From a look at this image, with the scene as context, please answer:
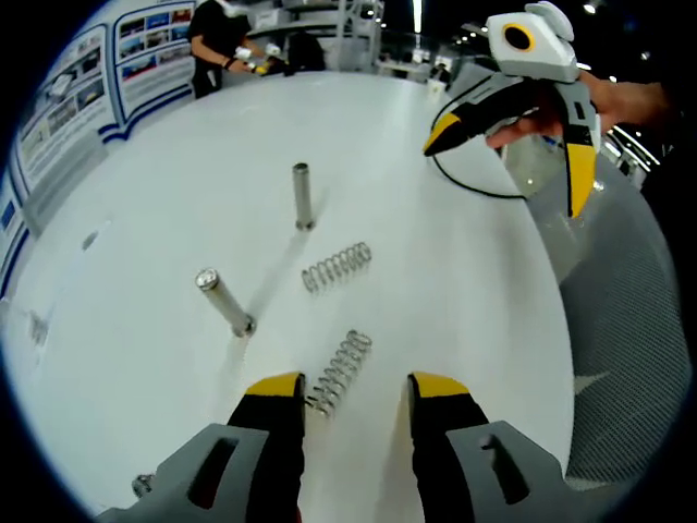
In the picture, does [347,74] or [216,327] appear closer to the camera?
[216,327]

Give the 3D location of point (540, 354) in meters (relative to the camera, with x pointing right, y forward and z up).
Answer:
(0.154, 0.132, -0.072)

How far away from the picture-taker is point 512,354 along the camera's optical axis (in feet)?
0.44

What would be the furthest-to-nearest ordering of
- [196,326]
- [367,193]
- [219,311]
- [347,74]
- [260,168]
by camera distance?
[347,74] > [260,168] > [367,193] > [196,326] > [219,311]

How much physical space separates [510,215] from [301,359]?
0.28 meters

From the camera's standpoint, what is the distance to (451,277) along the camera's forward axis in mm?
172

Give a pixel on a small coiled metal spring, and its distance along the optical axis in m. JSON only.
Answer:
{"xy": [339, 372], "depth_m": 0.125}

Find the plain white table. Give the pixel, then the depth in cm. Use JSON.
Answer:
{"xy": [479, 306], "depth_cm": 15.8}

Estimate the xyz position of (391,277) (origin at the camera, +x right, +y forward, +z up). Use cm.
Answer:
(2.8, 16.8, -0.8)

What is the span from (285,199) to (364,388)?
181 mm

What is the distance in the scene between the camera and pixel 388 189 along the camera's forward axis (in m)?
0.24

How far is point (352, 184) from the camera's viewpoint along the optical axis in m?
0.24

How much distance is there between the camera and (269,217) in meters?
0.20

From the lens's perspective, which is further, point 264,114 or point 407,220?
point 264,114

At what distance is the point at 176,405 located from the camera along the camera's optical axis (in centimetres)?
9.5

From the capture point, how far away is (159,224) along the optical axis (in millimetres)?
185

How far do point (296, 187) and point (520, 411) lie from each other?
0.23 metres

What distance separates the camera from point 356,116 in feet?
1.33

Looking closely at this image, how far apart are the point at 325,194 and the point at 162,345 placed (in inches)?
7.84
